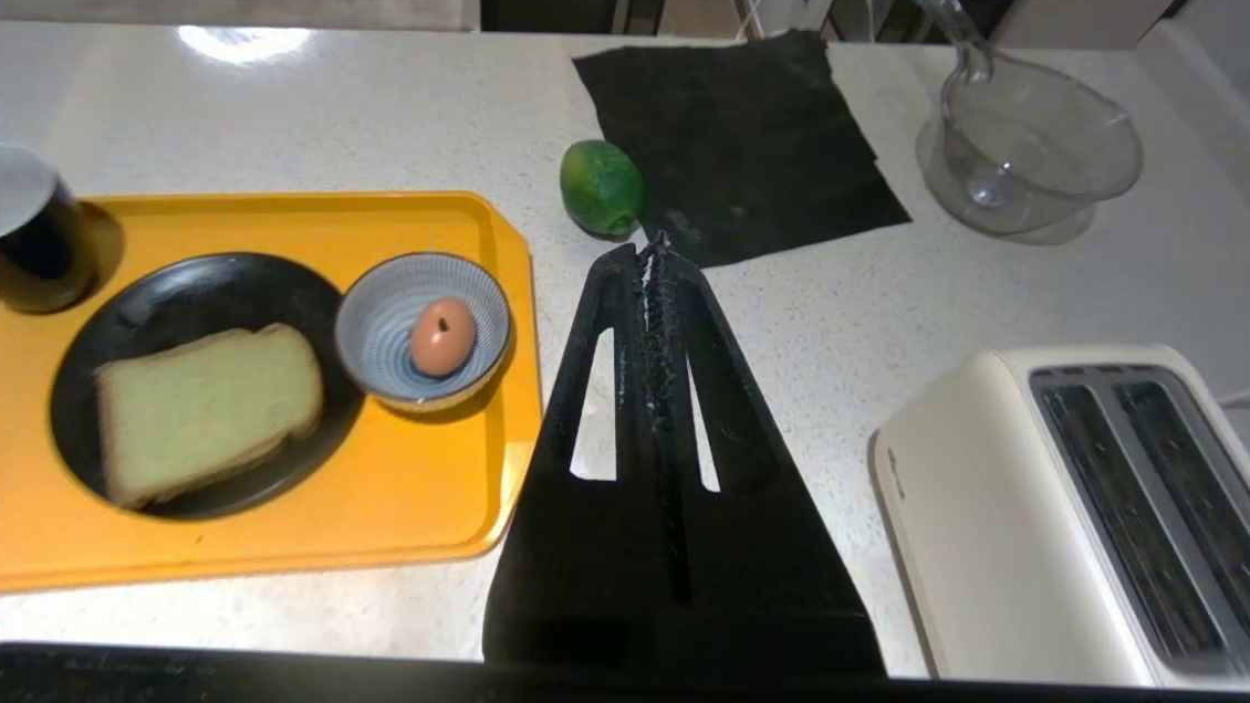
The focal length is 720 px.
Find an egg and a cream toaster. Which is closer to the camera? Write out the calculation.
Egg: at (443, 337), depth ~ 48.1 cm
Cream toaster: at (1091, 505), depth ~ 33.1 cm
Depths: 33.1 < 48.1
Closer: cream toaster
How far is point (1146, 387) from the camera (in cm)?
37.1
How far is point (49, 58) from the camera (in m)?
0.661
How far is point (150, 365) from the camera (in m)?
0.474
